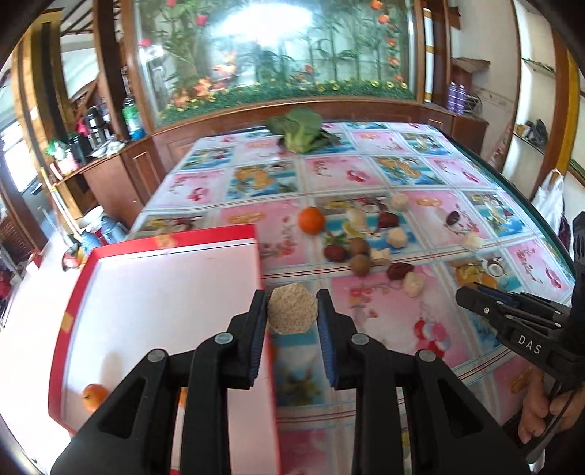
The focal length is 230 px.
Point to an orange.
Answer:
[94, 396]

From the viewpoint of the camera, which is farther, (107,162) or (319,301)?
(107,162)

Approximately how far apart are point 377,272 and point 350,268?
31mm

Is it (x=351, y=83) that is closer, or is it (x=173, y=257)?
(x=173, y=257)

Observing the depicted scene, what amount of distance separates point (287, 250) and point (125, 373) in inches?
9.06

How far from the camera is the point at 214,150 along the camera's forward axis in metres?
0.535

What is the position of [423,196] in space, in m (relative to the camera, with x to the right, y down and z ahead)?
(0.219, -0.073, 0.318)

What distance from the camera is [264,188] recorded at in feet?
1.207

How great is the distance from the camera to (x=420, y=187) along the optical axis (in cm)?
33.7

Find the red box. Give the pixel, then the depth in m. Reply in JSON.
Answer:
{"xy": [172, 239], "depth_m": 0.251}

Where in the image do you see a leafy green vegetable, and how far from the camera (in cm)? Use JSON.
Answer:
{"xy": [301, 131], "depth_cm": 43.0}

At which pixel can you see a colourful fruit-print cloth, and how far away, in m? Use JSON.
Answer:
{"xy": [384, 321], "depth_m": 0.187}

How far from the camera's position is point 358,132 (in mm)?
531

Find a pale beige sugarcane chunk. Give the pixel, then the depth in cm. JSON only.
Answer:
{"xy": [292, 308], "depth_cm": 10.8}

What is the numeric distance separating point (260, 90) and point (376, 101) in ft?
2.293

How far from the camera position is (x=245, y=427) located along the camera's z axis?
0.125m

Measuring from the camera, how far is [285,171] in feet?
1.335

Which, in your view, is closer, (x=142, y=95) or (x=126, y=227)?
(x=142, y=95)

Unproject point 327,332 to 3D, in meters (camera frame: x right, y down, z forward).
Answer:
(0.016, 0.038, 0.087)

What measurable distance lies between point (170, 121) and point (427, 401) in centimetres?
154.2

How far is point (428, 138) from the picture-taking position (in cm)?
51.0

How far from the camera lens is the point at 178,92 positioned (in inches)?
40.06
